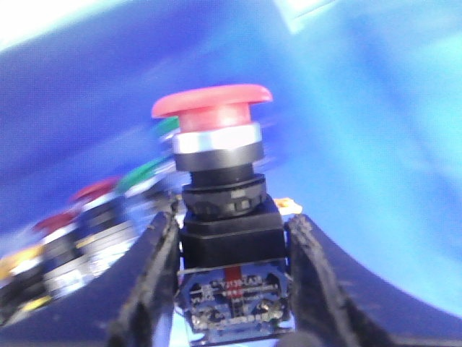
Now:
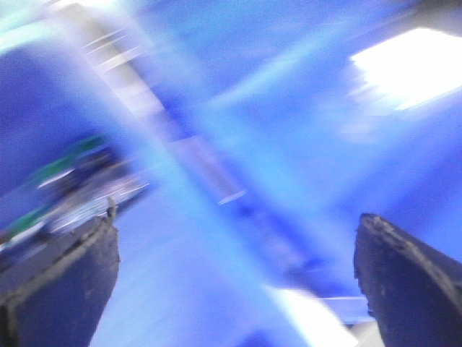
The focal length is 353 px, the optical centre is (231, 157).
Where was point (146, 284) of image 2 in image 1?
hidden
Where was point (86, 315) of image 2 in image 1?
on the gripper
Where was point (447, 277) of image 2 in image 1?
on the gripper
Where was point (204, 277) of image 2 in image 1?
hidden
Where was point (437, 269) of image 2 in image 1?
on the gripper
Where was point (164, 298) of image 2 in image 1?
hidden
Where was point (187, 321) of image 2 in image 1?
hidden
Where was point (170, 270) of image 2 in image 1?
hidden
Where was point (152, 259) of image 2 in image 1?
hidden
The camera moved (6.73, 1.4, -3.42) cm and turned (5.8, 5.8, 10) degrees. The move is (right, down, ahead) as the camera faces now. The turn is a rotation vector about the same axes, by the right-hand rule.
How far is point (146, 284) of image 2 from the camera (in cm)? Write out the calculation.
Match in image 1: hidden, so can't triangulate
Depth by eye ≈ 33.4 cm
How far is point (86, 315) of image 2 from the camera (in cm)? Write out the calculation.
Match in image 1: it moves with the camera, so can't triangulate
Depth by eye ≈ 8.7 cm
